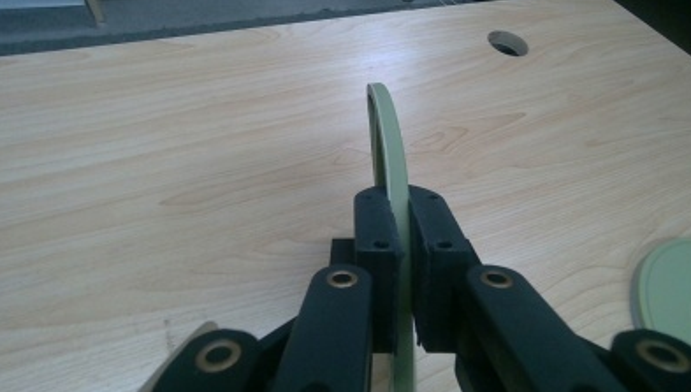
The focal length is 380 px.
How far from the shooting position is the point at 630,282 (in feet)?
0.892

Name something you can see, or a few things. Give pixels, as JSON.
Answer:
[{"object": "plate", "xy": [389, 153]}]

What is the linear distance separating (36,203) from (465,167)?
0.304 metres

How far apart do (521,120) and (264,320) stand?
291mm

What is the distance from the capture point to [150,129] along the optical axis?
0.290 metres

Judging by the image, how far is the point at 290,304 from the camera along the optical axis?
0.229 m

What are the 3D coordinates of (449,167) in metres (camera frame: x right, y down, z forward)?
(0.085, -0.023, 0.310)

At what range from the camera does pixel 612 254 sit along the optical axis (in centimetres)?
28.4

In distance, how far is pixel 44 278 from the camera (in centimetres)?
21.9

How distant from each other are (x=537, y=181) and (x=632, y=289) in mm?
103

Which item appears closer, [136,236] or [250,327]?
[250,327]

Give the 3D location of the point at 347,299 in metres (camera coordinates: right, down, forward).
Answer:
(0.000, 0.018, 0.068)

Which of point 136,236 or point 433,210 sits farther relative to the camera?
point 136,236

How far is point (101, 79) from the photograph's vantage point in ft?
1.019

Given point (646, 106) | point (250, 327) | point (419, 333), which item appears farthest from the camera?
point (646, 106)

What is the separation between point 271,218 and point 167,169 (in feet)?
0.274

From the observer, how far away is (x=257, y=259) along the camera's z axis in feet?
0.796

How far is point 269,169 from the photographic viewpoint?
0.930 ft
